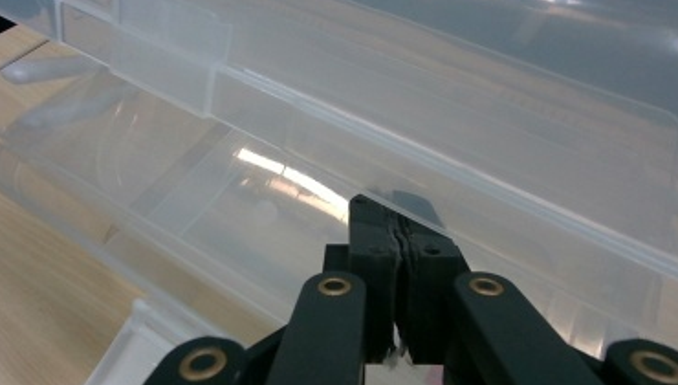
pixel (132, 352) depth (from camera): 174 millimeters
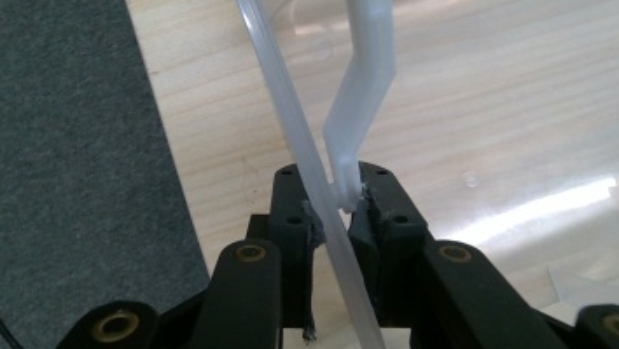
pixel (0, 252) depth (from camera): 737 millimeters
